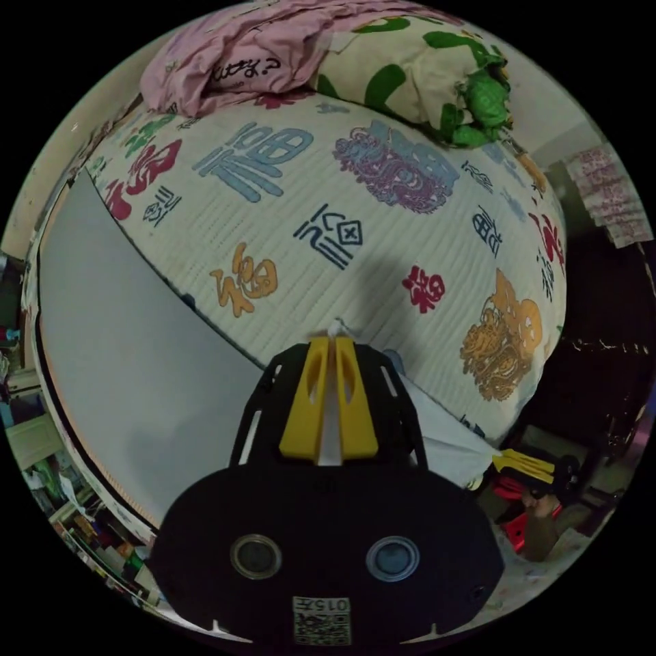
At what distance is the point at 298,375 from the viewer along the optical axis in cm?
9.1

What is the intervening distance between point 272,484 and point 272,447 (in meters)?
0.02

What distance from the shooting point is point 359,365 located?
0.318ft

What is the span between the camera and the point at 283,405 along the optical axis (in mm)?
76

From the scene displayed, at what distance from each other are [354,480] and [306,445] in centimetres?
2.2

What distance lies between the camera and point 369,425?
6.8 cm

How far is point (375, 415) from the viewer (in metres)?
0.07

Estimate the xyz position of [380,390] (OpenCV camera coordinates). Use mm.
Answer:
(23, 26, 83)

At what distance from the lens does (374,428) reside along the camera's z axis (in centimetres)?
6.8

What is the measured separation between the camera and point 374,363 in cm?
9.8

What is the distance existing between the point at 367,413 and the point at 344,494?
3.4cm

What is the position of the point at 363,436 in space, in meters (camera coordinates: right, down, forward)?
(0.012, 0.038, 0.064)

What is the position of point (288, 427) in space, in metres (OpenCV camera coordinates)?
(-0.016, 0.036, 0.067)

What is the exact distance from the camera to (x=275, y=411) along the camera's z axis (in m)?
0.07

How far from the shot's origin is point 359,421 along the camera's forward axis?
0.07 metres

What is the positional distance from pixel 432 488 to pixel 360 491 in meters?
0.02
